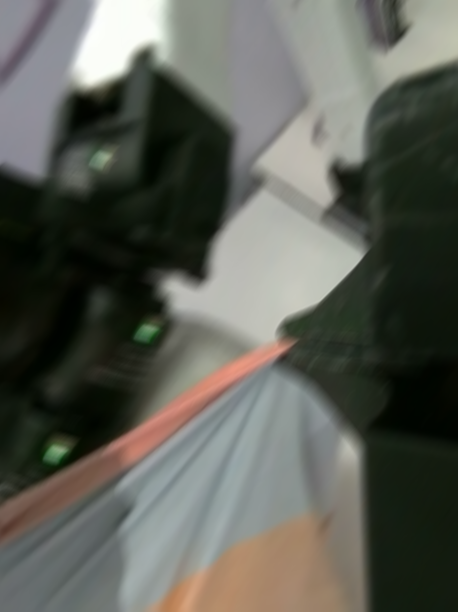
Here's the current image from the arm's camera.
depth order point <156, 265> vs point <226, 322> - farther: Point <226, 322>.
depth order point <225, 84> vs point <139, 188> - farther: Point <225, 84>.
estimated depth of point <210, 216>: 18.6 centimetres.
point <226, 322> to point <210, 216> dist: 45.4 centimetres.
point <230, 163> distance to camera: 19.3 centimetres.
